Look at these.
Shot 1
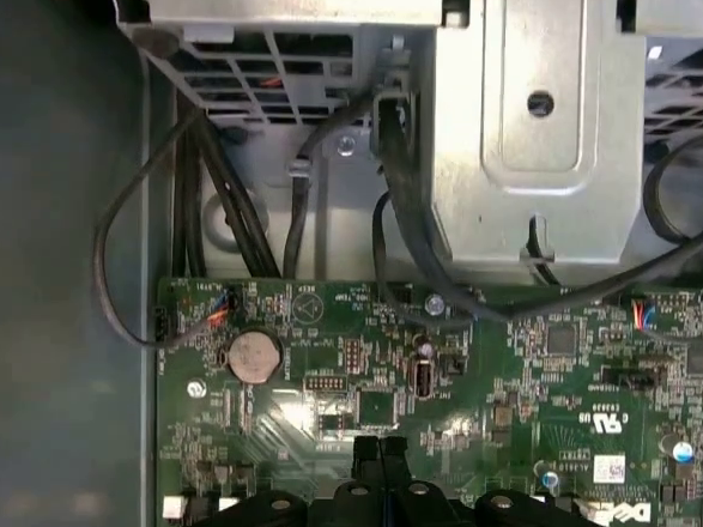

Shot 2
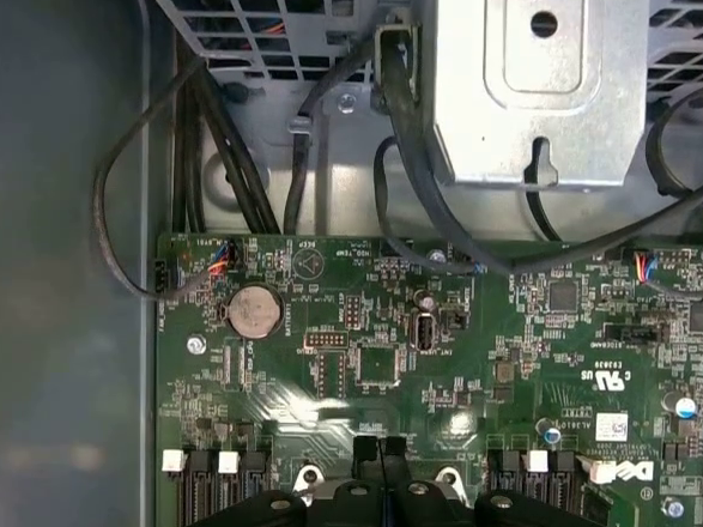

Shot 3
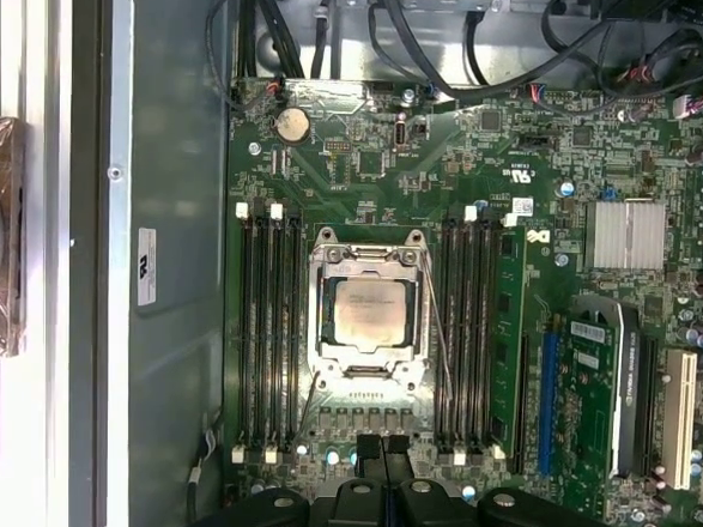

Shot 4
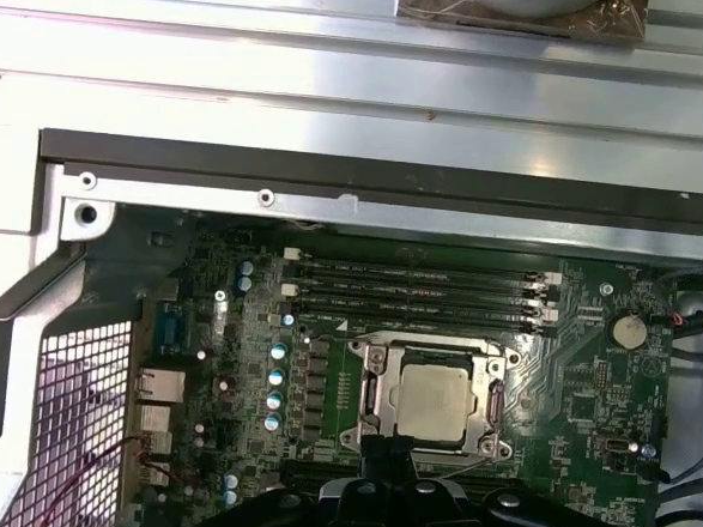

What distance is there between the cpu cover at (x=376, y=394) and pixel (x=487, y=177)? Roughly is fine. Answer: The real-world distance between the cpu cover at (x=376, y=394) and pixel (x=487, y=177) is approximately 17 cm.
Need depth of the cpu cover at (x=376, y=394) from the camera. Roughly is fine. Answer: The camera is separated from the cpu cover at (x=376, y=394) by 27 cm.
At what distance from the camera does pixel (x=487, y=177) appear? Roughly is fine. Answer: The camera sees pixel (x=487, y=177) at a depth of 13 cm.
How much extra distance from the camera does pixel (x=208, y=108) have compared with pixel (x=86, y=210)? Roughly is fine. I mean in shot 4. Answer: The difference in camera distance, pixel (x=208, y=108) minus pixel (x=86, y=210), is 17 cm.
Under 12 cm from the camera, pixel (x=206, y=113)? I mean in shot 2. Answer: No.
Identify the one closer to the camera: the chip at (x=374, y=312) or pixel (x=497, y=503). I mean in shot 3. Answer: Checking the chip at (x=374, y=312) against pixel (x=497, y=503), the one with less depth is pixel (x=497, y=503).
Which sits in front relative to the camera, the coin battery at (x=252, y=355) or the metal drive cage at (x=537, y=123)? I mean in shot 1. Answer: Comparing the coin battery at (x=252, y=355) and the metal drive cage at (x=537, y=123), the smaller distance from the camera belongs to the metal drive cage.
